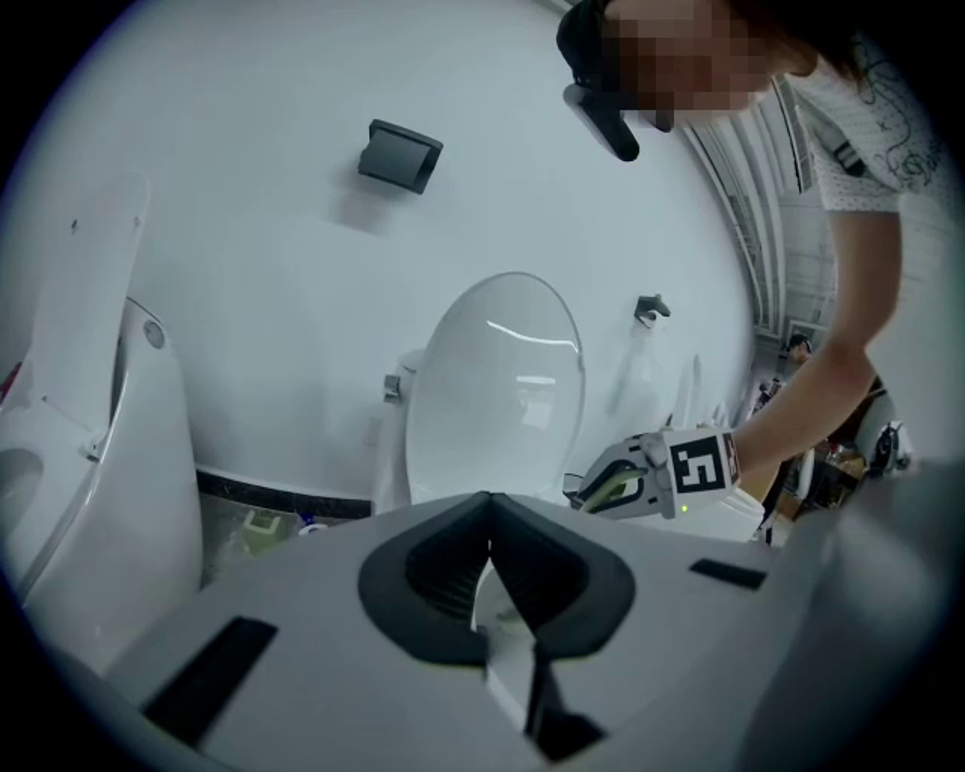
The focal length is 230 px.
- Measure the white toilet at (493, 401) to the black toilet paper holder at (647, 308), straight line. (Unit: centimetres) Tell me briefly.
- Straight line: 92.6 cm.
